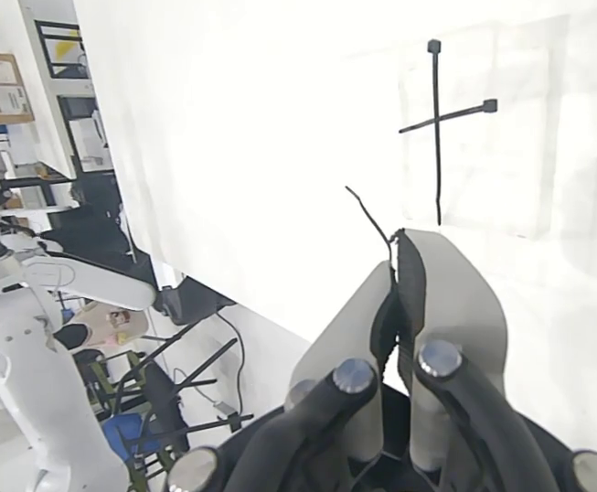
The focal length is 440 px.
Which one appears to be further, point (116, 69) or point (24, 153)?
point (24, 153)

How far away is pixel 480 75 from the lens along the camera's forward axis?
0.616ft

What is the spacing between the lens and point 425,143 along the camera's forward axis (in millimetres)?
226

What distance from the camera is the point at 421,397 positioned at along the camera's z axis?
80 mm

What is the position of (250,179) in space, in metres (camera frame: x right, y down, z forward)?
(-0.034, -0.062, 0.412)

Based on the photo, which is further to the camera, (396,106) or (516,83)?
(396,106)

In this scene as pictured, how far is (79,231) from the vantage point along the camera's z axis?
2.841 metres

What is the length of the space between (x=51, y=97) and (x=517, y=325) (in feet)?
5.455

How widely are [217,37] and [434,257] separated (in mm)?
362

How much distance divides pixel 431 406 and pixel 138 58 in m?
0.596

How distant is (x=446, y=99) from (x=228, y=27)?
0.793ft

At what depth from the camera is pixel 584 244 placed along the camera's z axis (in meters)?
0.159

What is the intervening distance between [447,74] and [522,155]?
0.060 metres

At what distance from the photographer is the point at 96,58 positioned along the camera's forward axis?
2.359 feet

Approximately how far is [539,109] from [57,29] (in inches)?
125.23

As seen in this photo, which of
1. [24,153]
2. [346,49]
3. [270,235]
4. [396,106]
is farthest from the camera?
[24,153]

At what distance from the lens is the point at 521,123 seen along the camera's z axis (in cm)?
17.5

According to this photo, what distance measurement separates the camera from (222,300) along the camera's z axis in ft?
7.236

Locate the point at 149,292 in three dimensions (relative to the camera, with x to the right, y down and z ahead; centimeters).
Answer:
(-62.0, 21.1, 209.0)

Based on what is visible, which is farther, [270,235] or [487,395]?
[270,235]

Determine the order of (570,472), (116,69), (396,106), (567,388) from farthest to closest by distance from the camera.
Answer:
(116,69), (396,106), (567,388), (570,472)

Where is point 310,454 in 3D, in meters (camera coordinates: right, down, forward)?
(0.003, 0.036, 0.072)

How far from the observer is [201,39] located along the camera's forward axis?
426 millimetres
